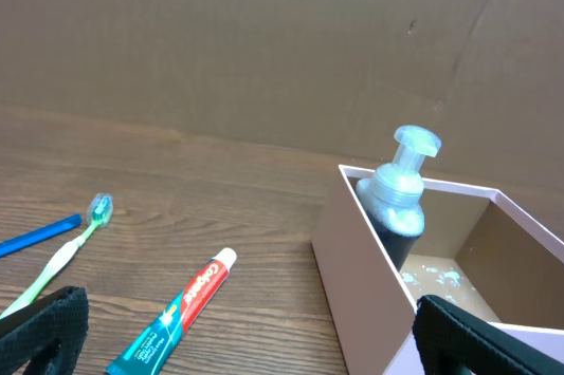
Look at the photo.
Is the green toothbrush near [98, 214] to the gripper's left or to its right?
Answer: left
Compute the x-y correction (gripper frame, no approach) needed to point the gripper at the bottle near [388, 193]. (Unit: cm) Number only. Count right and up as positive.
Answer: 11.3, -5.6
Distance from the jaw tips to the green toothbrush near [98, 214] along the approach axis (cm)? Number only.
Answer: 22.8
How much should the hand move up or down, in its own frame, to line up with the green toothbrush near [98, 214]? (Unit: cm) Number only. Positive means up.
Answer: -10.7
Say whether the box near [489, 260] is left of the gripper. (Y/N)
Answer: N.
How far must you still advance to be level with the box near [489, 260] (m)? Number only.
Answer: 0.218
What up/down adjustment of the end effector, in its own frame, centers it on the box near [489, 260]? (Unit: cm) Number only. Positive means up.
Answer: -15.6
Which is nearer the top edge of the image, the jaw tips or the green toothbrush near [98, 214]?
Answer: The green toothbrush near [98, 214].
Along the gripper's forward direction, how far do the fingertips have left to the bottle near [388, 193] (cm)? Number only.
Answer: 17.7
